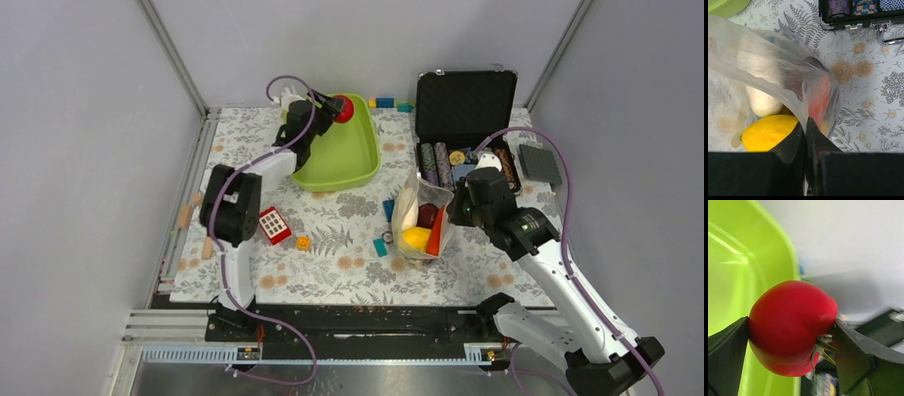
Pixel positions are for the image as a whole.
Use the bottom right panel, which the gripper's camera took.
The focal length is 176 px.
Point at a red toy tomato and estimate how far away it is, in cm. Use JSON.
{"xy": [791, 324], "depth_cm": 11.9}
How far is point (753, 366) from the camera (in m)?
0.269
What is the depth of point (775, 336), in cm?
11.9
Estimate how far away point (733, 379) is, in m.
0.107
